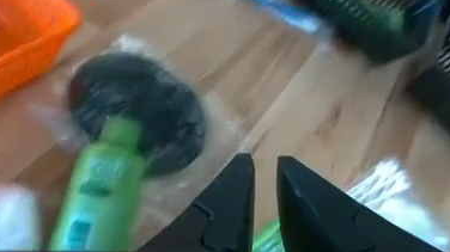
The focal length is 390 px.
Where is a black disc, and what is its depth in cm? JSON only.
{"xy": [123, 86], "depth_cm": 25.7}
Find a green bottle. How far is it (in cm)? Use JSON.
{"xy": [99, 209], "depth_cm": 20.4}
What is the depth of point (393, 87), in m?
0.404
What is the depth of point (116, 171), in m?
0.215
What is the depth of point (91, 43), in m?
0.277
